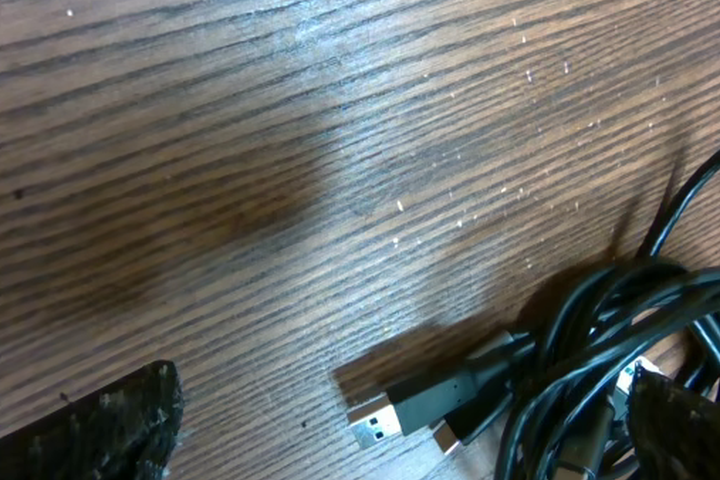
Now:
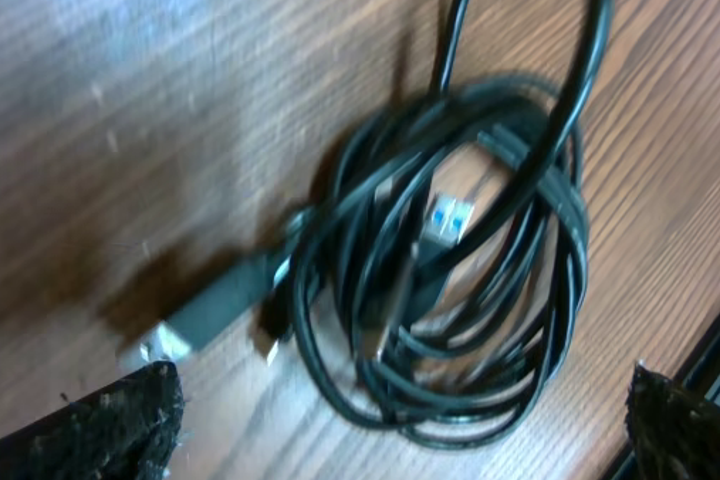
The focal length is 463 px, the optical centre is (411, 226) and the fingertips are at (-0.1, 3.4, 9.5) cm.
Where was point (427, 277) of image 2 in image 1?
[616, 431]
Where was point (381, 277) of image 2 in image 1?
[580, 421]
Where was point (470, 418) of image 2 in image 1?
out of view
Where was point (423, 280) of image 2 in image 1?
[612, 432]
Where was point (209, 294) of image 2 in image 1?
[432, 392]
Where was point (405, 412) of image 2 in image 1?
out of view
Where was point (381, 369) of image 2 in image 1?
out of view
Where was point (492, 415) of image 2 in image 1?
out of view
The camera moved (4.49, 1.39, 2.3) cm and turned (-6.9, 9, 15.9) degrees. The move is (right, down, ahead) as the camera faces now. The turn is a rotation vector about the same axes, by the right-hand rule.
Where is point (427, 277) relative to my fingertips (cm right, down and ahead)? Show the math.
Match in image 1: (616, 431)
Lens distortion: small
With the camera's turn undone = (616, 431) rotated by (6.9, -9, -15.9) degrees = (565, 311)
Shift in x = 565 - 427 = 138 px
Pixels from centre = 565 - 411 = 154 px
Depth = (focal length * move right - pixels from centre * move ahead) / shift = (463 * 4.49 - 154 * 2.3) / 138 = (2078.87 - 354.2) / 138 = 1724.67 / 138 = 12.5 cm
Right of the camera = (x - centre x) * depth / focal length = (427 - 411) * 12.5 / 463 = 0.4 cm
Down from the camera = (y - centre y) * depth / focal length = (277 - 226) * 12.5 / 463 = 1.4 cm
From the fingertips = (right, down, depth) - fingertips = (0.4, 1.4, 12.5) - (-0.1, 3.4, 9.5) = (0.5, -2.0, 3.0) cm
Between the fingers? no
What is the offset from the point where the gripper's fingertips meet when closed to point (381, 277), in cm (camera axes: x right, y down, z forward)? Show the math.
Match in image 1: (580, 421)
Lens distortion: small
With the camera's turn undone = (580, 421) rotated by (6.9, -9, -15.9) degrees = (533, 312)
Shift in x = 533 - 381 = 152 px
Pixels from centre = 533 - 411 = 122 px
Depth = (focal length * move right - pixels from centre * move ahead) / shift = (463 * 4.49 - 122 * 2.3) / 152 = (2078.87 - 280.6) / 152 = 1798.27 / 152 = 11.8 cm
Right of the camera = (x - centre x) * depth / focal length = (381 - 411) * 11.8 / 463 = -0.8 cm
Down from the camera = (y - centre y) * depth / focal length = (277 - 226) * 11.8 / 463 = 1.3 cm
From the fingertips = (right, down, depth) - fingertips = (-0.8, 1.3, 11.8) - (-0.1, 3.4, 9.5) = (-0.7, -2.1, 2.3) cm
Between the fingers? no
